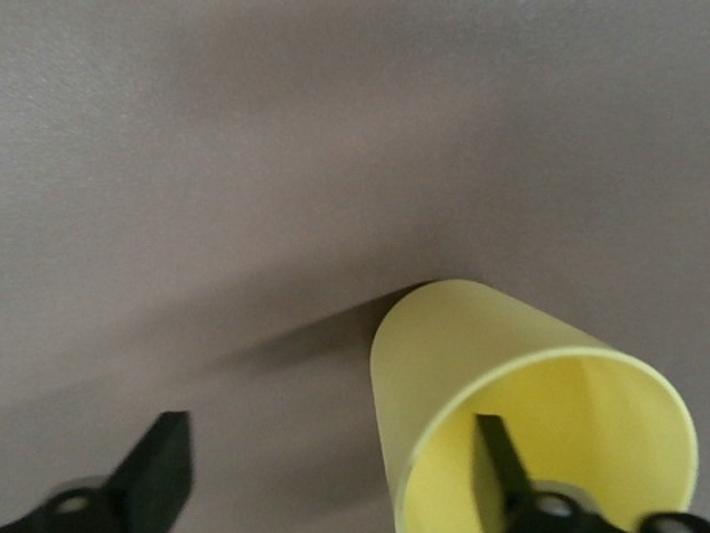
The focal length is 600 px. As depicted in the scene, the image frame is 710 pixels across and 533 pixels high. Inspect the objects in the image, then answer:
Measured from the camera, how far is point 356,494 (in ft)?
0.760

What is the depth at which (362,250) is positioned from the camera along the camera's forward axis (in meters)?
0.204

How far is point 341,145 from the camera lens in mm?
192

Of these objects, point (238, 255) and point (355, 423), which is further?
point (355, 423)

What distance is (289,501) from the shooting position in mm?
227

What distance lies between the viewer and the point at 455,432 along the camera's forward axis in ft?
0.683

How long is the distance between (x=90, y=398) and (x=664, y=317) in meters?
0.211

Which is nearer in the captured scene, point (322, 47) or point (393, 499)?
point (393, 499)

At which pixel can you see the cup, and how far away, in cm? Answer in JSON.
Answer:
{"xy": [488, 367], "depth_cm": 13.5}

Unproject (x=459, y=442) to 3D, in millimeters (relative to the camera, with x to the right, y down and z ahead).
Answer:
(35, 59, 205)

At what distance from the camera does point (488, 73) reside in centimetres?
19.3

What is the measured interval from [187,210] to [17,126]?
0.054 meters

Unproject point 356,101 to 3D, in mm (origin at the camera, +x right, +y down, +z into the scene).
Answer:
(1, -52, 189)

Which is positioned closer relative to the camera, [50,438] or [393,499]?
[393,499]

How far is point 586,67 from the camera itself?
197 mm

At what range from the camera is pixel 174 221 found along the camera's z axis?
191 mm

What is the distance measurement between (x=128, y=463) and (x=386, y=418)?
0.217 feet

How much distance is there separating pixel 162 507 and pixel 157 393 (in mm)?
69
